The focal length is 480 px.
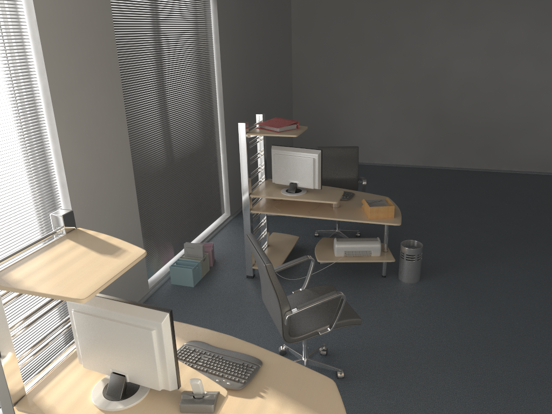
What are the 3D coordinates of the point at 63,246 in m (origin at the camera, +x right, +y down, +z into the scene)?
(-0.93, 0.17, 2.08)

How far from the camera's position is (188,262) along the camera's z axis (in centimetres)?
475

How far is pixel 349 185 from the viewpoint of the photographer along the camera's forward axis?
5.58m

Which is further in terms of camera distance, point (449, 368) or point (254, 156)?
point (254, 156)

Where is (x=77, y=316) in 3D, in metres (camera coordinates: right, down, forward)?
(-0.84, 0.46, 2.02)

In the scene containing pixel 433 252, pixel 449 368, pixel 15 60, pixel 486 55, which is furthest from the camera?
pixel 486 55

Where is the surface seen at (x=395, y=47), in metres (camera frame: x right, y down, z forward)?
(1.98, -2.63, 7.90)

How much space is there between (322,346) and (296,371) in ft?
4.17

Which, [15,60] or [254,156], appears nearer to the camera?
[15,60]

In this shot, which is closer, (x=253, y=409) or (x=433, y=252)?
(x=253, y=409)

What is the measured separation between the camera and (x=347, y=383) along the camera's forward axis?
335cm

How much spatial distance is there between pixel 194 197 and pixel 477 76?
5.13m

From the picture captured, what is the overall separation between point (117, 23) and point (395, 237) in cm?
372

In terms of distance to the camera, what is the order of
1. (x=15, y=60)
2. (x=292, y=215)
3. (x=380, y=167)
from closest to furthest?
(x=15, y=60)
(x=292, y=215)
(x=380, y=167)

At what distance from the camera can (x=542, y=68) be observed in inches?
290

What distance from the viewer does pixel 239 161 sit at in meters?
6.48

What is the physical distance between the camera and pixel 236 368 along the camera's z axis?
2376 millimetres

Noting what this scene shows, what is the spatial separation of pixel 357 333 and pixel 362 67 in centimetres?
553

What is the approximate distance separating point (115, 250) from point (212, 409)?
76 centimetres

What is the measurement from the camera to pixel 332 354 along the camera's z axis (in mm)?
3643

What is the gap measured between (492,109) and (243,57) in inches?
167

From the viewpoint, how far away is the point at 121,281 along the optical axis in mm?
4119

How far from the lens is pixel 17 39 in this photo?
9.74 feet
